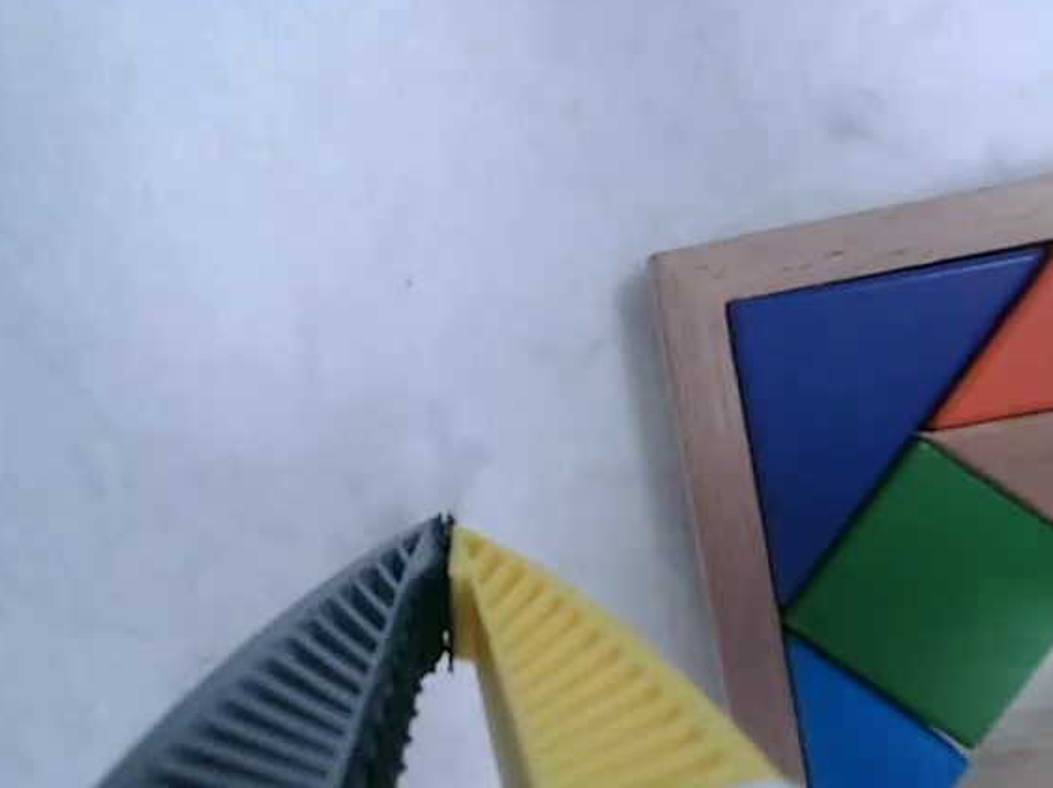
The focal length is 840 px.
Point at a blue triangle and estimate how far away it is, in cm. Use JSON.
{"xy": [849, 362], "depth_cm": 13.0}
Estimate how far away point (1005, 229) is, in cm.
12.9
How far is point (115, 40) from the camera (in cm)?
14.5
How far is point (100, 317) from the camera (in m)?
0.147
